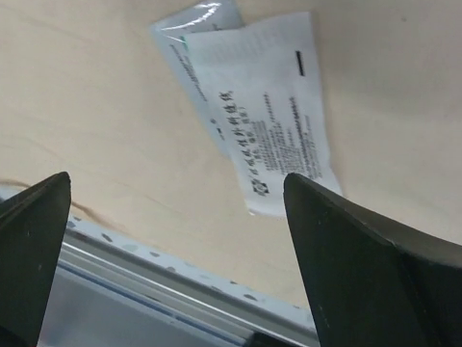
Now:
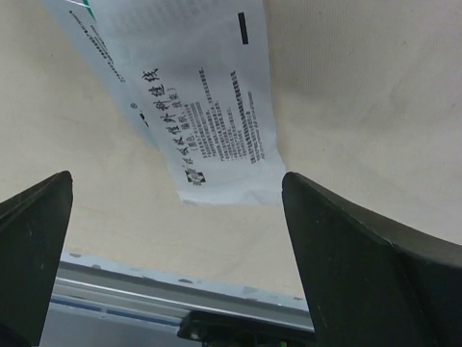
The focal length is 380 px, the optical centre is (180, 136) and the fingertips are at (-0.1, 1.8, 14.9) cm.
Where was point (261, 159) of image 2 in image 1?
[318, 177]
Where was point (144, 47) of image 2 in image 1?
[223, 74]
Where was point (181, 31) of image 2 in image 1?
[251, 63]
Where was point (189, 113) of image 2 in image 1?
[255, 129]
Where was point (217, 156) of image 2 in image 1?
[278, 170]
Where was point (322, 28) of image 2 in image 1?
[367, 65]
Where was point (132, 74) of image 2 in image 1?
[212, 95]
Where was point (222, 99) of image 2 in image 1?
[283, 120]
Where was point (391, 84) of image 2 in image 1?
[435, 116]
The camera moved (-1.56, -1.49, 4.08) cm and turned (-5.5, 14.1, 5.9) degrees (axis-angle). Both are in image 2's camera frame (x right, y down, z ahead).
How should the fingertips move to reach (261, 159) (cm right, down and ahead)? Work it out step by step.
Same point in image 1: (318, 177)
Lens distortion: small
Without the rotation = (318, 177) rotated by (5.5, -14.1, -5.9) degrees = (220, 130)
Parallax in x = 220 - 261 = -41 px
Pixels from centre = 220 - 180 = 40 px
Depth = (focal length · move right - pixels from centre · move ahead) / parallax = (380 · (-1.56) - 40 · 4.08) / (-41) = (-592.8 - 163.2) / (-41) = -756 / (-41) = 18.4 cm
Right of the camera = (x - centre x) · depth / focal length = (261 - 180) · 18.4 / 380 = 3.9 cm
Down from the camera = (y - centre y) · depth / focal length = (159 - 136) · 18.4 / 380 = 1.1 cm
From the fingertips = (right, down, depth) - fingertips = (3.9, 1.1, 18.4) - (-0.1, 1.8, 14.9) = (4.0, -0.7, 3.5) cm
Between the fingers? no
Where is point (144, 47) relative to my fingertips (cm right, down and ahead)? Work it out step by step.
Same point in image 1: (223, 74)
Lens distortion: small
Without the rotation = (223, 74) rotated by (5.5, -14.1, -5.9) degrees = (120, 36)
Parallax in x = 120 - 144 = -24 px
Pixels from centre = 120 - 180 = -60 px
Depth = (focal length · move right - pixels from centre · move ahead) / parallax = (380 · (-1.56) - (-60) · 4.08) / (-24) = (-592.8 - (-244.8)) / (-24) = -348 / (-24) = 14.5 cm
Right of the camera = (x - centre x) · depth / focal length = (144 - 180) · 14.5 / 380 = -1.4 cm
Down from the camera = (y - centre y) · depth / focal length = (47 - 136) · 14.5 / 380 = -3.4 cm
From the fingertips = (right, down, depth) - fingertips = (-1.4, -3.4, 14.5) - (-0.1, 1.8, 14.9) = (-1.3, -5.2, -0.4) cm
Between the fingers? no
